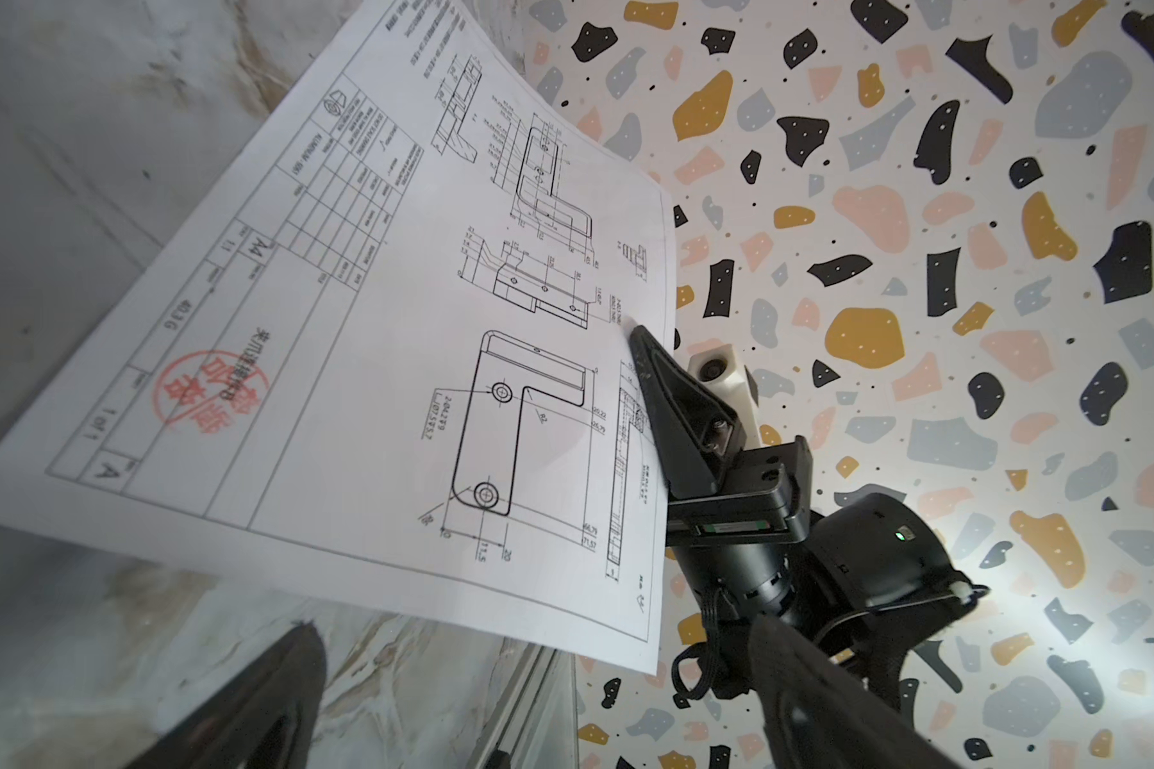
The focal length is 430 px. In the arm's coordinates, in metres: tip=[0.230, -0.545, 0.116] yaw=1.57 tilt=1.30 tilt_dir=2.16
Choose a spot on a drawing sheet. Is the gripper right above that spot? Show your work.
Drawing sheet: pixel (365, 347)
Spot straight below the gripper: (210, 605)
Gap right in the image ≈ 0.023 m
Gap up in the image ≈ 0.074 m
Image right, in the arm's axes = (cos(yaw), sin(yaw)) = (cos(1.57), sin(1.57)) = (0.001, 1.000)
Image up, in the arm's axes = (-sin(yaw), cos(yaw)) = (-1.000, 0.001)
Move = gap right · image right + gap up · image up = 0.023 · (0.001, 1.000) + 0.074 · (-1.000, 0.001) = (-0.074, 0.023) m
Target = tip + move = (0.230, -0.545) + (-0.074, 0.023) = (0.156, -0.522) m
Distance to move = √((-0.074)² + 0.023²) = 0.077 m
Lined up (within 0.02 m)? 0.077 ≥ 0.02, so no
